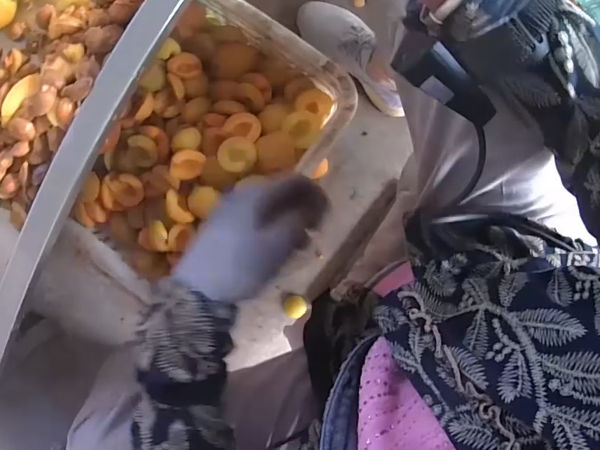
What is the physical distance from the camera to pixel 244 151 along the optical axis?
0.463m

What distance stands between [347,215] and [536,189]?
0.444 metres

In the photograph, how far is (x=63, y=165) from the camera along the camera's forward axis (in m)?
0.283

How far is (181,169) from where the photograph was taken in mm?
471

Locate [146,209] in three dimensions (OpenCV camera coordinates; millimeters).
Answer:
(-195, -19, 525)

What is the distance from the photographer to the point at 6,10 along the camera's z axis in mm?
285

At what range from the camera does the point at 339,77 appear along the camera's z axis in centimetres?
44.9

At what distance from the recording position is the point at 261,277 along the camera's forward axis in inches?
11.55

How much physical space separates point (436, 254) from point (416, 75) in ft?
0.585

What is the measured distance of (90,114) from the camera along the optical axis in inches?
10.93

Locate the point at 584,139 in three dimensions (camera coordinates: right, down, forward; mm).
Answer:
(177, -49, 220)

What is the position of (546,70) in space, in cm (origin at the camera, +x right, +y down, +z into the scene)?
(14.0, -8.2, 20.1)

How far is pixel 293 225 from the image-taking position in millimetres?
313

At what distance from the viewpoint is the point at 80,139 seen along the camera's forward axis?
0.921 feet

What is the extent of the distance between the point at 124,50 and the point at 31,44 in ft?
0.385
